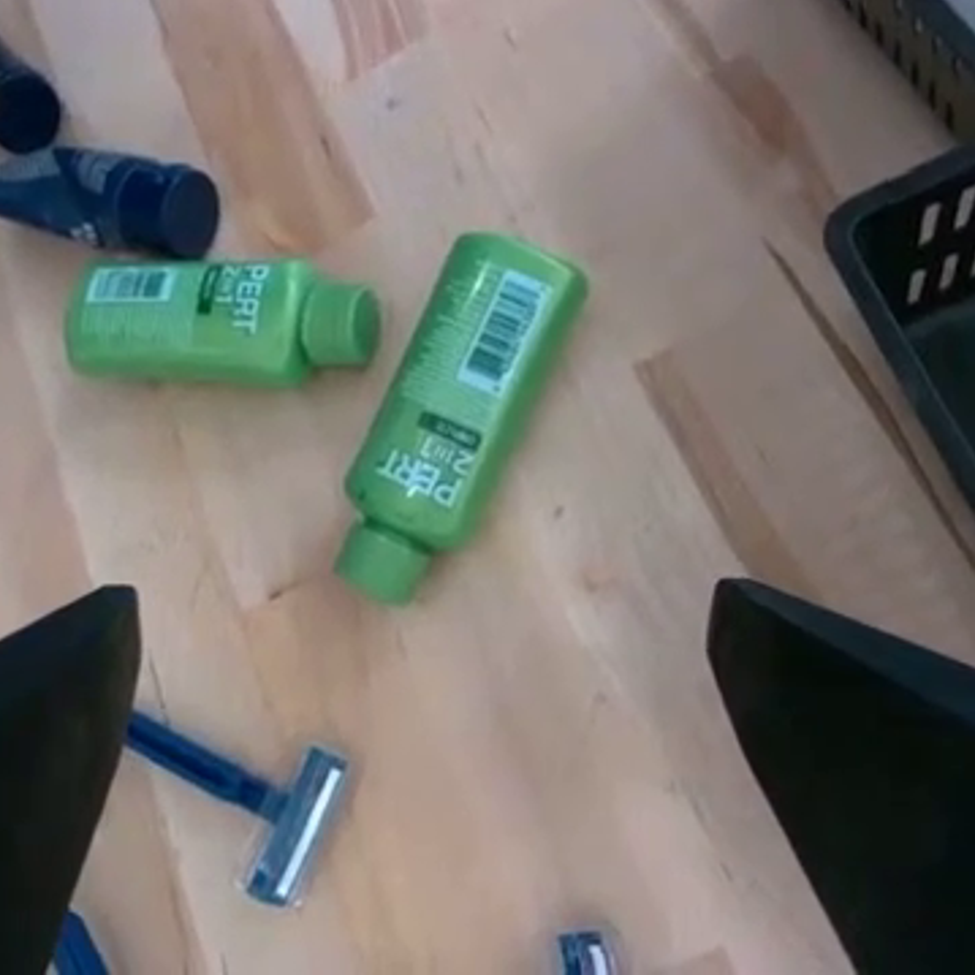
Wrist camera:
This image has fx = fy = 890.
Say how the jaws should travel, in their own frame, to arrive at the blue razor at pixel <297, 807>. -> 2.8 cm to the left, 10.6 cm down, 9.1 cm forward.
How far to go forward till I'm level with the green bottle at pixel <509, 294>? -> ~12.9 cm.
Give the two-axis move, ignoring depth, that centers the gripper on the green bottle at pixel <509, 294>. -> 2.6 cm to the right, 2.2 cm up.
